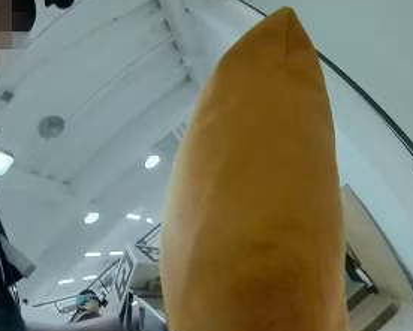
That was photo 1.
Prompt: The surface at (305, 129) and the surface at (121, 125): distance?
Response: 267.9 cm

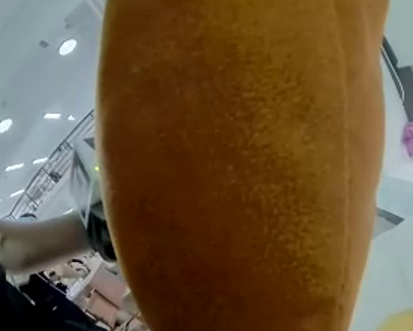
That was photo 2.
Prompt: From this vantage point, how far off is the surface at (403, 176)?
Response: 75.9 cm

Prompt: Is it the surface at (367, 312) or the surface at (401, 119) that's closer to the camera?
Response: the surface at (367, 312)

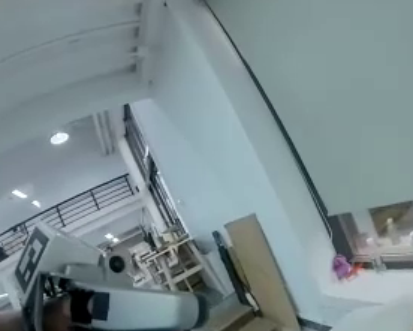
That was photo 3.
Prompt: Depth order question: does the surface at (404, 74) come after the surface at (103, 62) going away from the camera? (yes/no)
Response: no

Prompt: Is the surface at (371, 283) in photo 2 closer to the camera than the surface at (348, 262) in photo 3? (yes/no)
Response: yes

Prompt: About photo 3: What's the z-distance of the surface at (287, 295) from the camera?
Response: 139.7 cm

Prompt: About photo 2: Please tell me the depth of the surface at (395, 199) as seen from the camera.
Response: 88.8 cm

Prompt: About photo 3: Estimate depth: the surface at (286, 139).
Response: 139.3 cm

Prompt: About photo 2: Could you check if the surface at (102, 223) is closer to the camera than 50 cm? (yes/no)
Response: yes

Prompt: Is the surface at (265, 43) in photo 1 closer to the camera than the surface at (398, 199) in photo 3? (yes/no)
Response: yes

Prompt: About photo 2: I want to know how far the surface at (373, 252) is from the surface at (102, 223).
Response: 83.1 cm

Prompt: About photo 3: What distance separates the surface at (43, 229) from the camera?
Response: 18.9 cm

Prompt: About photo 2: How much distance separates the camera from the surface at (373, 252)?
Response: 61.7 cm

